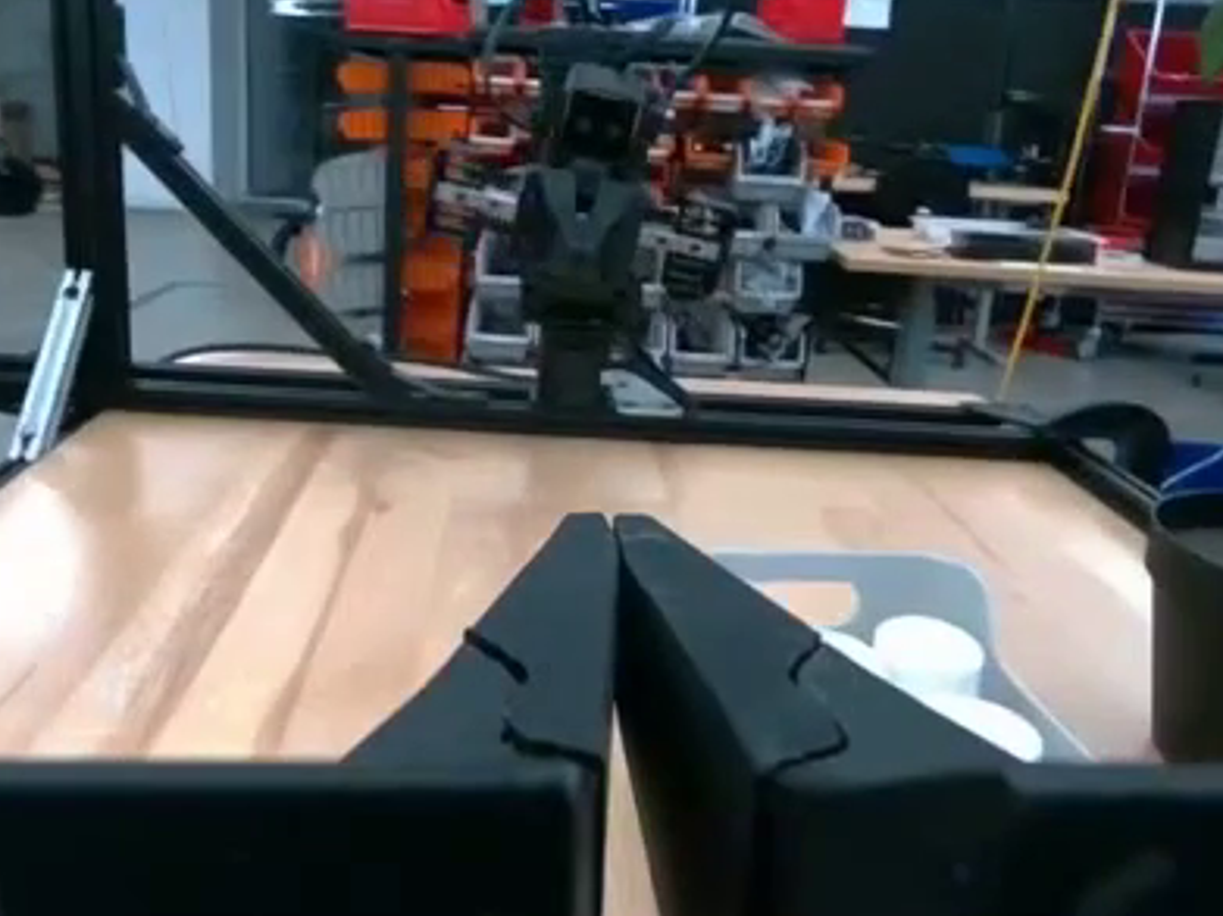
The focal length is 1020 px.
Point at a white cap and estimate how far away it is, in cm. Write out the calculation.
Pixel: (927, 651)
Endpoints: (876, 652), (982, 658)
Size in pixels = √((982 - 876)² + (658 - 652)²) = 106 px
Actual size ≈ 3.4 cm
Distance = focal length · actual size / size in pixels = 1020 · 3.4 / 106 = 32.7 cm
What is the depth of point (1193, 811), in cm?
3.4
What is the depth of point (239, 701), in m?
0.421
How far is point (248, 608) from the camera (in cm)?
49.8
